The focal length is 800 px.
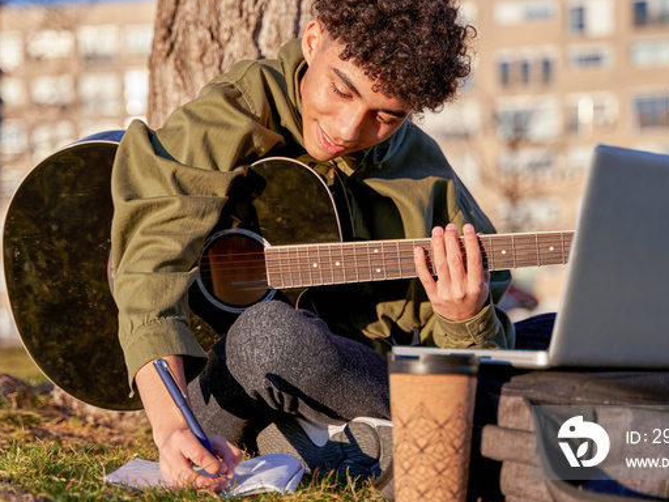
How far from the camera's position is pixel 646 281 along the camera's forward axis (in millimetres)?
1776

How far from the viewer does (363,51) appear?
2.40 meters

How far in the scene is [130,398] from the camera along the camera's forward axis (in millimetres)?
2668

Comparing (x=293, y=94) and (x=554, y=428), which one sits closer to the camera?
(x=554, y=428)

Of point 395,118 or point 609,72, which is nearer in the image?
point 395,118

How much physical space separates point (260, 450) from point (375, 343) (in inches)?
20.8

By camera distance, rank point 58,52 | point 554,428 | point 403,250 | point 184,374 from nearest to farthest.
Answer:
point 554,428 < point 184,374 < point 403,250 < point 58,52

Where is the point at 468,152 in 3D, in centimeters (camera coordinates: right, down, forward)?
(512, -377, 3072)

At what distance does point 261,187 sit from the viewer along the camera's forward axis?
2.65 m

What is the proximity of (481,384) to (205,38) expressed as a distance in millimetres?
2341

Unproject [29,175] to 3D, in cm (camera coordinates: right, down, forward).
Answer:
(-106, -26, 276)

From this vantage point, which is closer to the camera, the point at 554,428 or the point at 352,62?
the point at 554,428

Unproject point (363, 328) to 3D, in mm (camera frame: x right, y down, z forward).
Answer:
(102, 270, 2787)

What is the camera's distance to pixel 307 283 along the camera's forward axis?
8.67 ft

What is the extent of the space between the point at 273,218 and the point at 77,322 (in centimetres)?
75

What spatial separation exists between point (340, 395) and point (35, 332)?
112cm

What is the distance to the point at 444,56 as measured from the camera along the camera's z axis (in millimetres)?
2488

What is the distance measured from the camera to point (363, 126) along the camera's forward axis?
8.23 feet

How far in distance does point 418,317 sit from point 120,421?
1502mm

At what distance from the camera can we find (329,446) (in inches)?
94.3

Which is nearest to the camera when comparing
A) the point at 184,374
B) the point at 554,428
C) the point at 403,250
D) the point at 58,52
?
the point at 554,428

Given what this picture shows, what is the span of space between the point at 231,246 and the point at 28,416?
137 centimetres

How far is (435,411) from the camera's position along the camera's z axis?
1.67 meters
